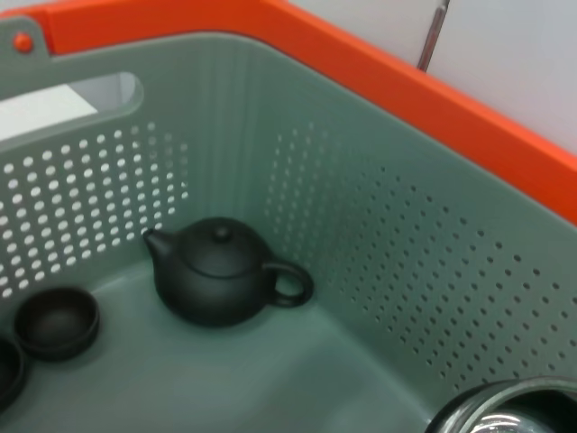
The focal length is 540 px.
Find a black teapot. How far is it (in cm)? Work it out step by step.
Position in the image: (217, 270)
Edge pixels: (155, 283), (282, 260)
Apparent span = √((282 - 155)² + (283 - 260)²) = 129 px
Physical span ≈ 8.5 cm
Distance = focal length × physical span / apparent span = 540 × 8.5 / 129 = 35.6 cm
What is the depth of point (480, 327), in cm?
29.3
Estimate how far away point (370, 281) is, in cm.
34.0
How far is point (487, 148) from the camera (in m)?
0.25
